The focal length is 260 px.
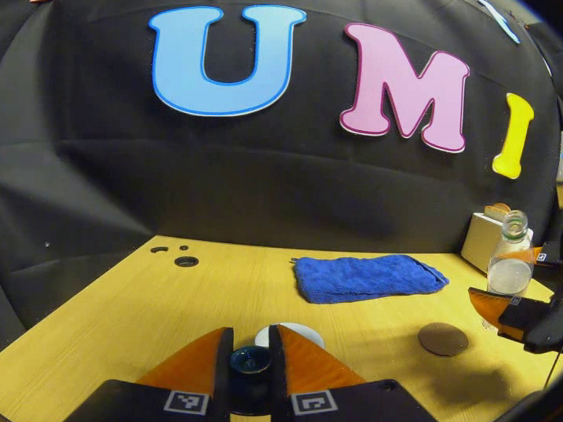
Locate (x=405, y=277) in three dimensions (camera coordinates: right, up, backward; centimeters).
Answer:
(28.3, -16.4, -49.8)

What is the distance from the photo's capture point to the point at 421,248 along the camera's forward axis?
2.116ft

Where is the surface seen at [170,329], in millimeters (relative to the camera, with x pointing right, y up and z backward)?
(-152, -195, -297)

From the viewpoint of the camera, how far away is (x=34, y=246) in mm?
408

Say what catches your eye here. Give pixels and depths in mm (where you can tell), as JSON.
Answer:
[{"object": "desk", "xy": [151, 319], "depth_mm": 309}, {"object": "lid", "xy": [250, 361], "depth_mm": 96}, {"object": "coaster", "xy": [444, 340]}]

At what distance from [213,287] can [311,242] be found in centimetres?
28.9

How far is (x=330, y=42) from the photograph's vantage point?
1.332 feet

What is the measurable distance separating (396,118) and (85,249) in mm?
866

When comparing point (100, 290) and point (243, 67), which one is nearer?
point (100, 290)

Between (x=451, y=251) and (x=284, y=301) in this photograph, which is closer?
(x=284, y=301)

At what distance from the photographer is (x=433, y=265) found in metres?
0.582

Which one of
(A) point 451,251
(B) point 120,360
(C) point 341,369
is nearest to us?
(C) point 341,369

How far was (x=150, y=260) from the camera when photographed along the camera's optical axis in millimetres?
504

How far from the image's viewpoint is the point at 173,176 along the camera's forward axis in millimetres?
532

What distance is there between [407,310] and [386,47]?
605 millimetres

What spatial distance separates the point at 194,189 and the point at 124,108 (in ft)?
0.907

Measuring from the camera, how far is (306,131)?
49.4cm

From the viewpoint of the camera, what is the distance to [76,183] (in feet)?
1.599
